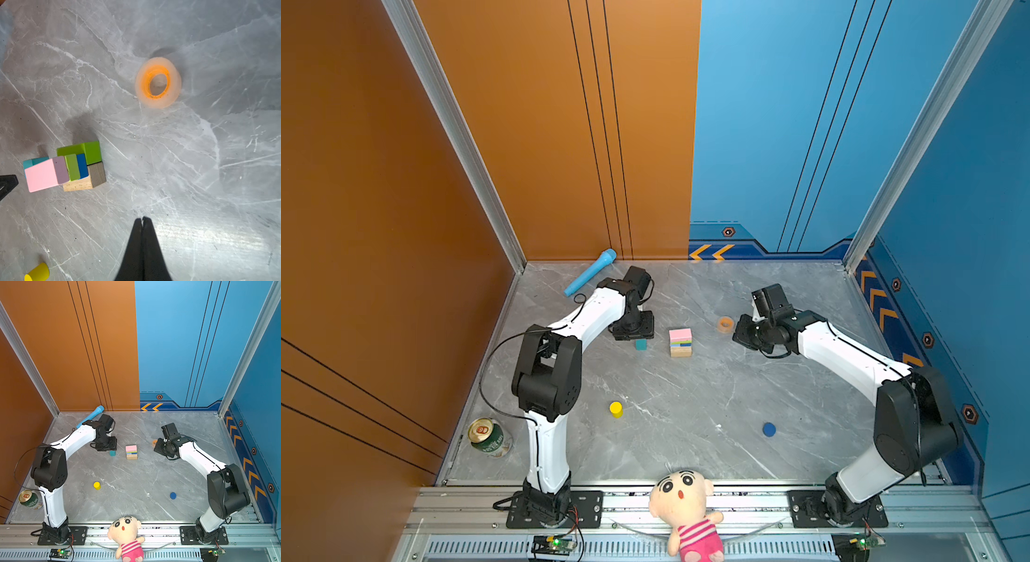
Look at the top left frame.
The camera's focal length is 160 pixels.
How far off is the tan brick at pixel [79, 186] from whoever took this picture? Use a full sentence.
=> The depth of the tan brick at pixel [79, 186] is 226 millimetres.
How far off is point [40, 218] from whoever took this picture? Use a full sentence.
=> The depth of point [40, 218] is 327 millimetres.
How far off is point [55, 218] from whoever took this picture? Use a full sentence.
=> The depth of point [55, 218] is 305 millimetres.
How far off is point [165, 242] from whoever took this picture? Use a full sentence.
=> The depth of point [165, 242] is 203 millimetres.
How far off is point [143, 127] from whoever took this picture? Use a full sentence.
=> The depth of point [143, 127] is 207 millimetres.
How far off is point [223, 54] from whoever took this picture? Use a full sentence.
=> The depth of point [223, 54] is 158 millimetres.
